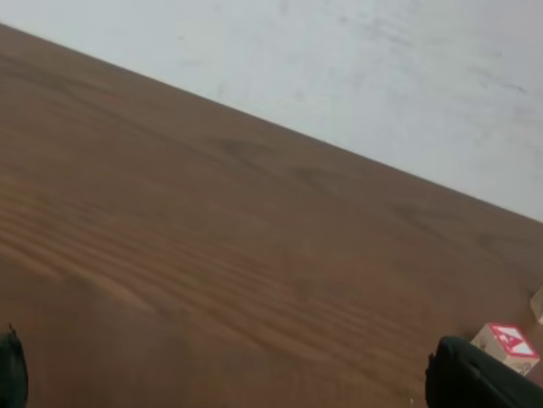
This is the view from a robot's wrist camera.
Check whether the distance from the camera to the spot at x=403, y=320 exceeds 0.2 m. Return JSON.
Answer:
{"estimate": true}
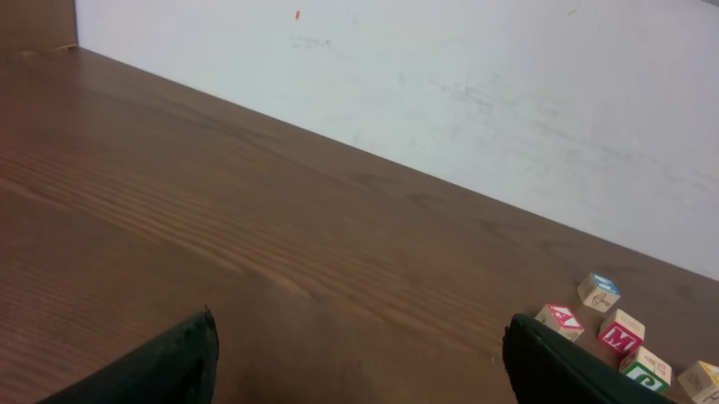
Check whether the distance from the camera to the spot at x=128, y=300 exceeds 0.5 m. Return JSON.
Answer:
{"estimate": false}
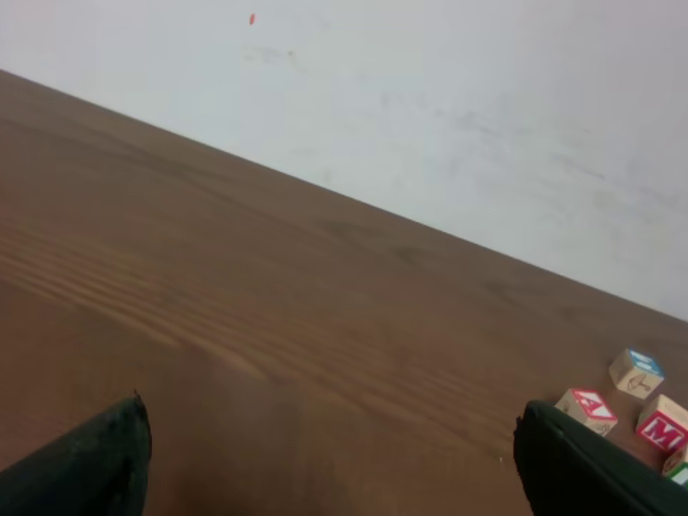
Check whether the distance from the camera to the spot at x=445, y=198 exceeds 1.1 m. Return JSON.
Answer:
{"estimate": false}
